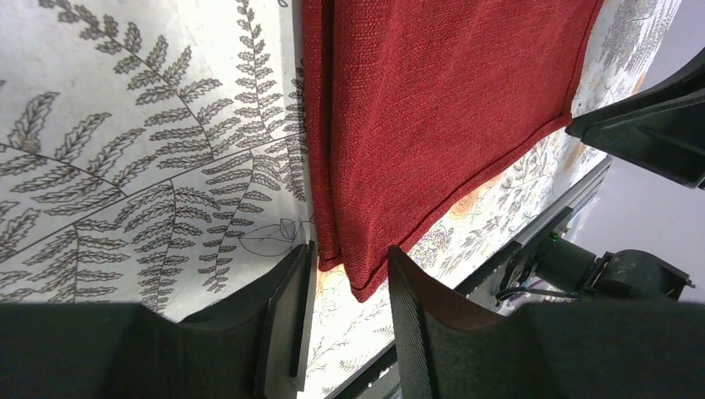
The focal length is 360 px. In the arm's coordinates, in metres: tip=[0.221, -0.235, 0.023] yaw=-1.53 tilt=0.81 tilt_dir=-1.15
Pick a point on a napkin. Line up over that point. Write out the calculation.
Napkin: pixel (448, 100)
Going straight down, the gripper lands at: (341, 242)
Gap right in the image ≈ 0.074 m
Gap up in the image ≈ 0.044 m
Image right, in the arm's axes = (cos(yaw), sin(yaw)) = (cos(-1.53), sin(-1.53)) = (0.041, -0.999)
Image up, in the arm's axes = (-sin(yaw), cos(yaw)) = (0.999, 0.041)
Move = gap right × image right + gap up × image up = 0.074 × (0.041, -0.999) + 0.044 × (0.999, 0.041) = (0.047, -0.072) m
Target = tip + move = (0.221, -0.235) + (0.047, -0.072) = (0.268, -0.307) m
Distance to move = √(0.047² + (-0.072)²) = 0.086 m
Lined up to begin with (within 0.02 m)? 0.086 ≥ 0.02, so no
